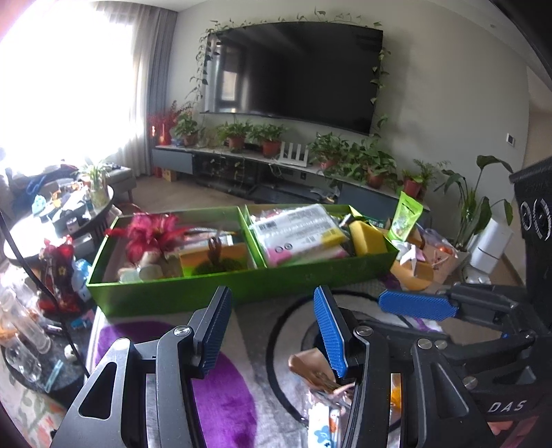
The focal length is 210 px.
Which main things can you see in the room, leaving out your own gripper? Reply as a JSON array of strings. ["television", "potted plants", "green tray with two compartments", "table", "curtain", "window"]
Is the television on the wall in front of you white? No, the television on the wall is black.
Figure out the depth difference between the surface at (151, 147) and the closer surface at (393, 107)
Use inches. About 34.8 inches
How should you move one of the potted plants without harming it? Hold the pot, keep it upright.
I want to know how far the surface at (422, 235) is from the green double tray at (242, 286). Use inches. About 52.5 inches
nearer the camera? the surface at (227, 211) or the green double tray at (242, 286) The green double tray at (242, 286)
